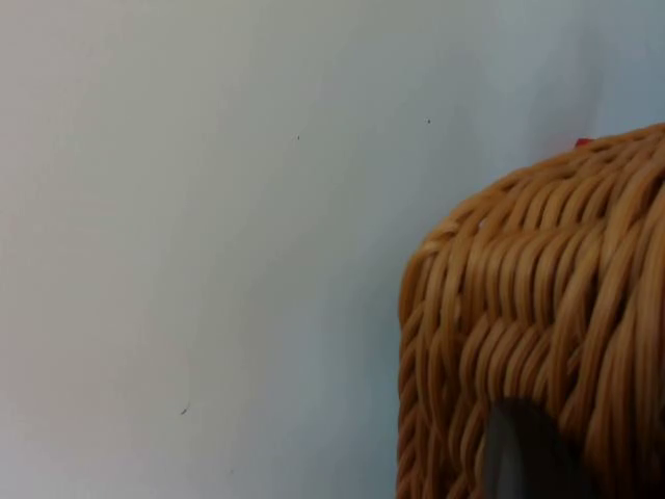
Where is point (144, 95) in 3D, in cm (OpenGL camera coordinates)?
(-6.9, 5.9, -23.0)

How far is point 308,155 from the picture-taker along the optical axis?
0.294m

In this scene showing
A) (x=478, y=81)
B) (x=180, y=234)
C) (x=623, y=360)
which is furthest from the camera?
(x=478, y=81)

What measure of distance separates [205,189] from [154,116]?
3.5 centimetres

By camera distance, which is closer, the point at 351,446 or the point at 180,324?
the point at 180,324

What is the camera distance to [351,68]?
1.000ft

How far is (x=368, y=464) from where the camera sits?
368 millimetres

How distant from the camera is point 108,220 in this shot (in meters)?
0.228

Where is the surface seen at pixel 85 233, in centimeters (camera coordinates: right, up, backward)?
(-8.7, 1.0, -22.2)

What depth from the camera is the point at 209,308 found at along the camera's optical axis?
26.7 centimetres

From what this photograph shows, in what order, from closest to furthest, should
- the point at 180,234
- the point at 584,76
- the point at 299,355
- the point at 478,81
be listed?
1. the point at 180,234
2. the point at 299,355
3. the point at 478,81
4. the point at 584,76

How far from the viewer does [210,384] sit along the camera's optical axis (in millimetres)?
274

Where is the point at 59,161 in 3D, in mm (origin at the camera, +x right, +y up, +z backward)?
(-91, 33, -212)

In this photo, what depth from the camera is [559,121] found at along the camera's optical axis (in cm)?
48.0

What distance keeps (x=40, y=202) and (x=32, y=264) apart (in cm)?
2.1

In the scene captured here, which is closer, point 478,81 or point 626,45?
point 478,81

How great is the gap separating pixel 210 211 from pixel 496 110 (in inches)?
8.99

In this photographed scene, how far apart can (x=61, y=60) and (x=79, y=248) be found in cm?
6.2

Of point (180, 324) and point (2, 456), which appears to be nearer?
point (2, 456)

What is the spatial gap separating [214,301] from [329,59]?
0.402 feet

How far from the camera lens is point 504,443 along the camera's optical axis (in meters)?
0.101

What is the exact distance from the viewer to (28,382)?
0.217 m
